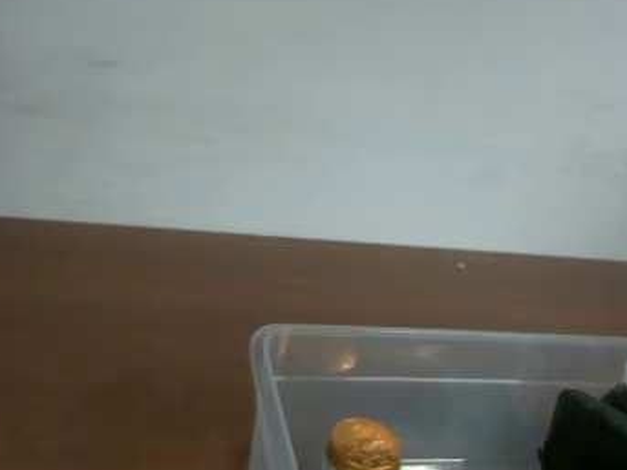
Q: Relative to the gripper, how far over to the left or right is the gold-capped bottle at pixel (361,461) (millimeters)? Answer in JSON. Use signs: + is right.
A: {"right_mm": 51}
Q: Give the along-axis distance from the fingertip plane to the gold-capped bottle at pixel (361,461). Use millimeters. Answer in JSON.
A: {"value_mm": 152}
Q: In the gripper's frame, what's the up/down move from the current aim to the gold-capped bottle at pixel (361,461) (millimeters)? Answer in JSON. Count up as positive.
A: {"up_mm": -182}
